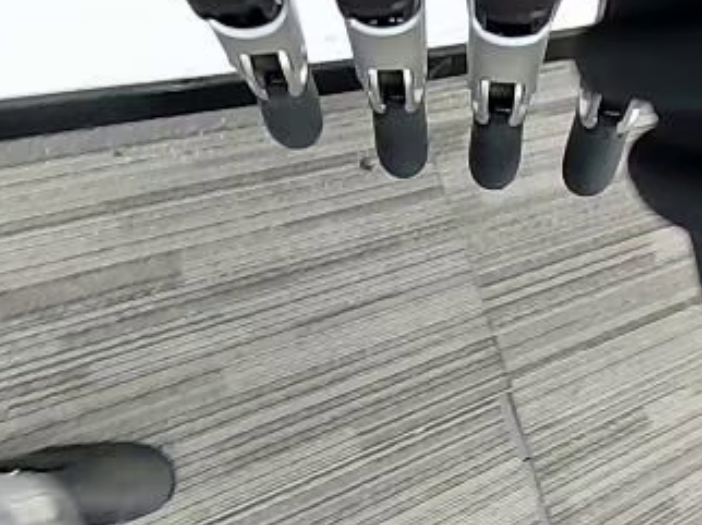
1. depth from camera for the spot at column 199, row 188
25 in
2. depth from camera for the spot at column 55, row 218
23 in
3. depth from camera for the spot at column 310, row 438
24 in
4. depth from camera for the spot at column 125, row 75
24 in
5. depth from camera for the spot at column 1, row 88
23 in
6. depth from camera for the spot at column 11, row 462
21 in
